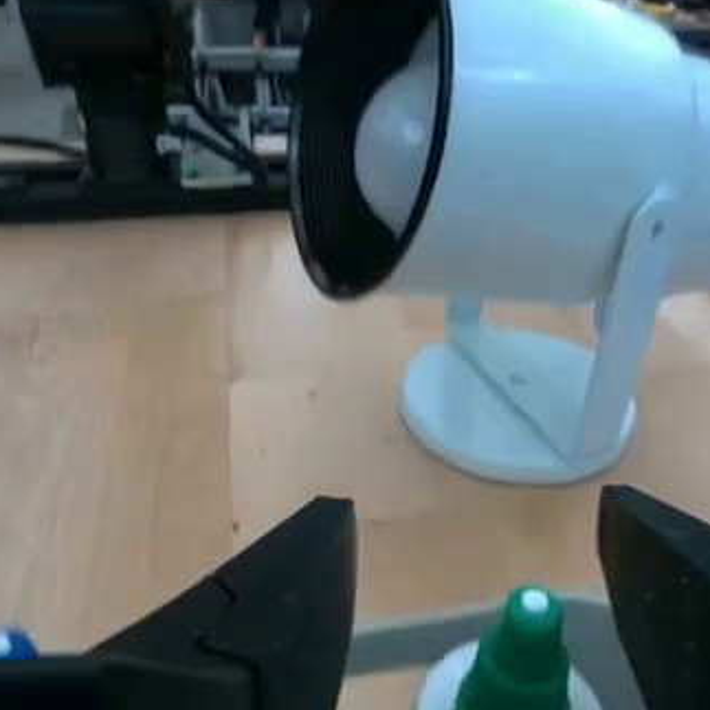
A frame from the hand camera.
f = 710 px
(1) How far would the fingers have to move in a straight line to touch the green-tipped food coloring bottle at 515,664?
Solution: That's about 2.2 centimetres.
